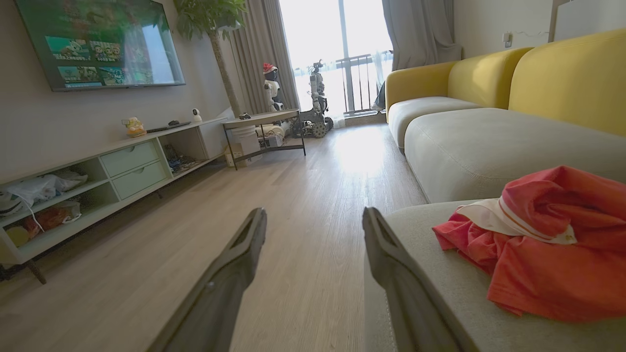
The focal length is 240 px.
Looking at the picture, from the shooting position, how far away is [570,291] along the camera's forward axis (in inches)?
7.74

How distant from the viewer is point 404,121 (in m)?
1.68

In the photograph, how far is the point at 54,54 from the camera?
4.518 feet

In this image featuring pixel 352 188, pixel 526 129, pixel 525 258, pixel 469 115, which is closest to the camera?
pixel 525 258

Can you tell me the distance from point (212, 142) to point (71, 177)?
1070mm

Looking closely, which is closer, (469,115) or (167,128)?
(469,115)

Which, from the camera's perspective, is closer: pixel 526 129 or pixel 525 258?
pixel 525 258

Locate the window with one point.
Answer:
(337,54)

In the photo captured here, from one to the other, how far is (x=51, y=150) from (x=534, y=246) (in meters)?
2.10

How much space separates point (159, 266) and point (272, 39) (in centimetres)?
329.1

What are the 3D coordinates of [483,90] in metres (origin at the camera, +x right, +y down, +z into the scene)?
(1.142, -0.561, 1.598)

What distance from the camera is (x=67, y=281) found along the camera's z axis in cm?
106.3

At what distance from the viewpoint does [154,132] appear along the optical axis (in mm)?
1872

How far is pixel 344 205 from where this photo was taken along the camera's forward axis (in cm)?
131.2

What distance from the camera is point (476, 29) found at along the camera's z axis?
7.528ft

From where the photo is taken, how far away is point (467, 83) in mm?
1863

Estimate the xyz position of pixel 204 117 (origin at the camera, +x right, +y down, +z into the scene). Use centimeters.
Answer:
(-118.2, -62.3, 265.7)

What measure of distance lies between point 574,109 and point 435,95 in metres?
1.64
